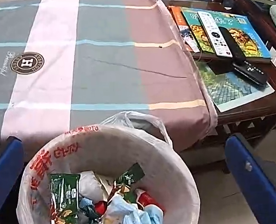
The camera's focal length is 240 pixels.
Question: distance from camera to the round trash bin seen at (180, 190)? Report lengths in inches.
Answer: 15.9 in

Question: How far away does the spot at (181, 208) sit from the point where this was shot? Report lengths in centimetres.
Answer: 39.1 cm

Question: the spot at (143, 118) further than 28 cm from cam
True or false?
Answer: true

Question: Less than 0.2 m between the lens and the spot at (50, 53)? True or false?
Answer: false

